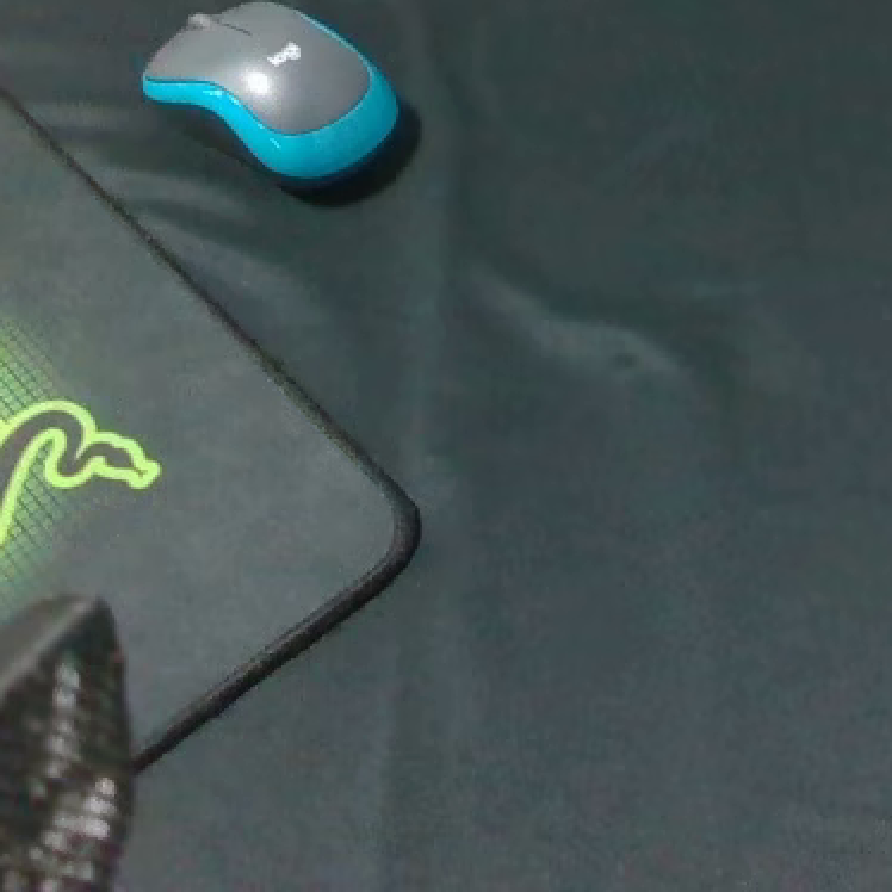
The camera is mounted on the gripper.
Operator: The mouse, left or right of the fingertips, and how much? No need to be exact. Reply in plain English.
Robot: Probably 11 cm to the left.
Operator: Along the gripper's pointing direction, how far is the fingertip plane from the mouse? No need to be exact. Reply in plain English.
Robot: 36 cm more.
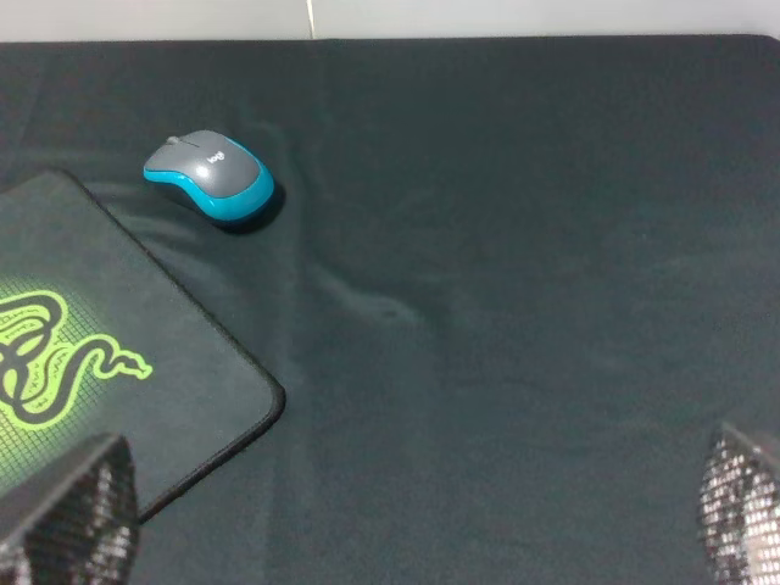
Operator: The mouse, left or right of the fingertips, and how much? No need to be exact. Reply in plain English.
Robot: Probably 12 cm to the left.
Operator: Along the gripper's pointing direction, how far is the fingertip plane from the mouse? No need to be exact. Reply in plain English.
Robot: 36 cm more.
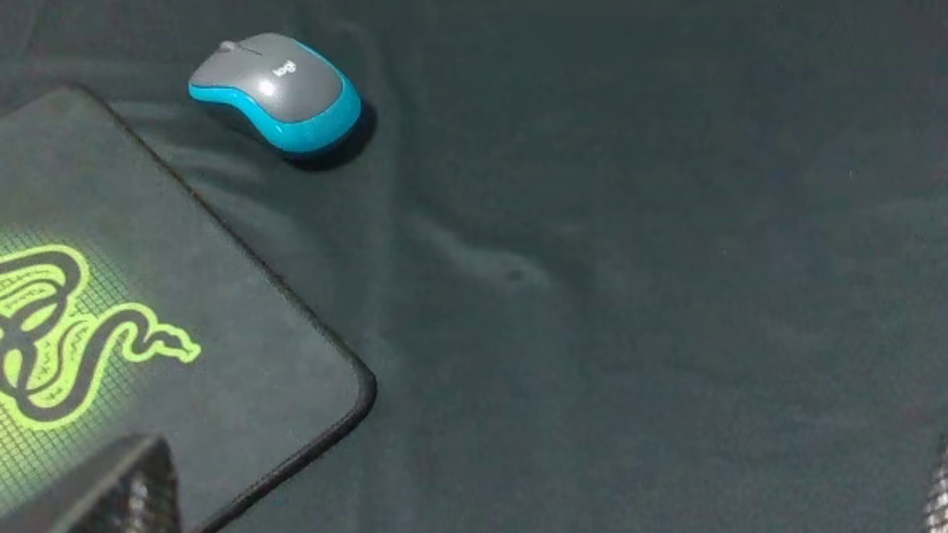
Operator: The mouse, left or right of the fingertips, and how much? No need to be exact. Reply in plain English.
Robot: Probably 11 cm to the left.
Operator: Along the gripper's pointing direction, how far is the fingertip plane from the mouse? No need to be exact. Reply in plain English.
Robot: 36 cm more.
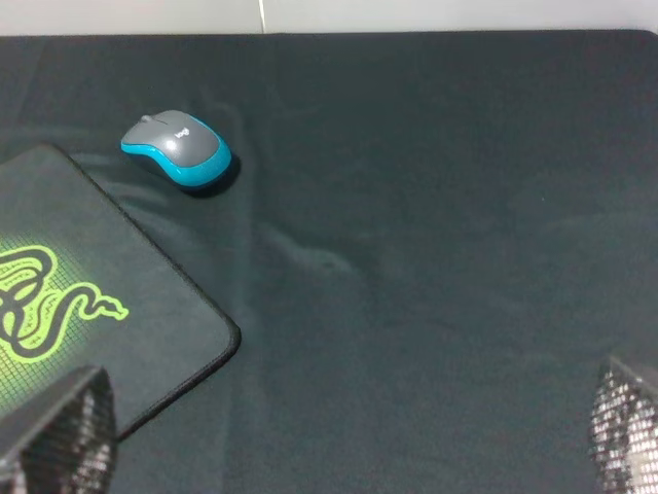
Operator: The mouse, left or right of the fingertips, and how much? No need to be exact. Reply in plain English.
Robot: Probably 11 cm to the left.
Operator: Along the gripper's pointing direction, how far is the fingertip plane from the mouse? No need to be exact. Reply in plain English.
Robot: 36 cm more.
